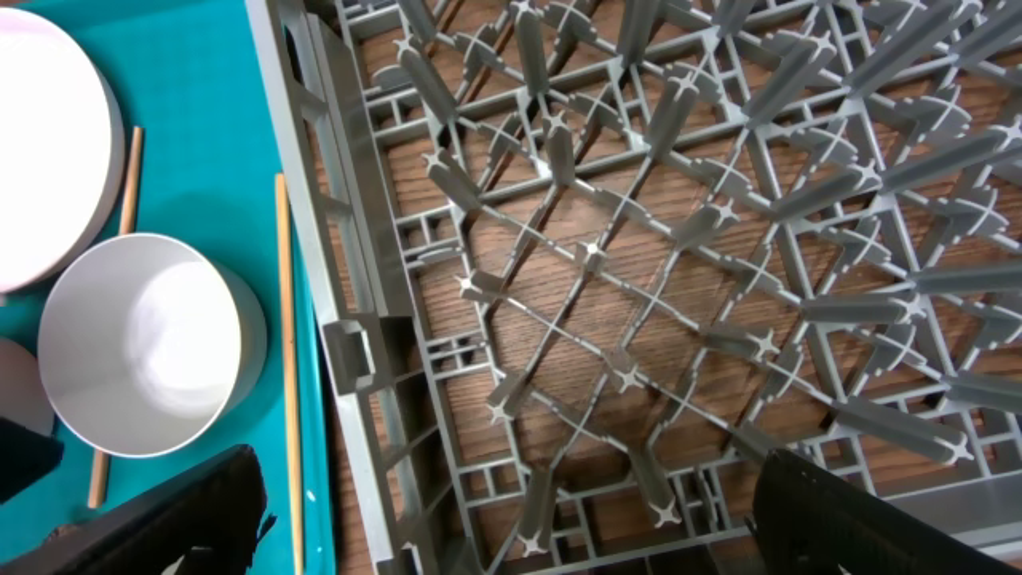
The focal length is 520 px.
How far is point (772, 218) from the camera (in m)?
0.27
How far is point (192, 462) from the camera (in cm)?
31.8
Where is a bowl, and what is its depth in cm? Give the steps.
Location: (154, 325)
Endpoints: (77, 261), (213, 422)
Apparent size = √((213 − 77)² + (422 − 261)²) = 211 px
Actual size ≈ 11.5 cm
Distance from the camera = focal length × actual size / apparent size = 520 × 11.5 / 211 = 28.3 cm
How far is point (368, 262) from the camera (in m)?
0.25
